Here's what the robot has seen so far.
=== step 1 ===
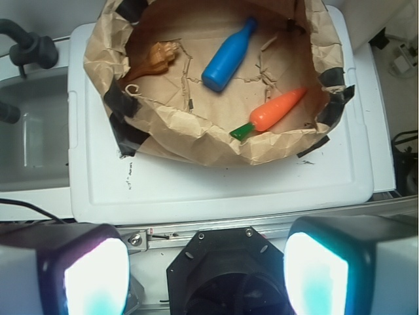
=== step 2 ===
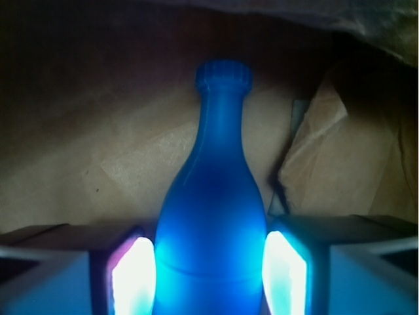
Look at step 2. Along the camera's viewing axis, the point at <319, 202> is 8.1 centimeters out.
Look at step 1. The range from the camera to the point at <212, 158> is 19.5 centimeters.
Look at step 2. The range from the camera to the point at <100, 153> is 7.7 centimeters.
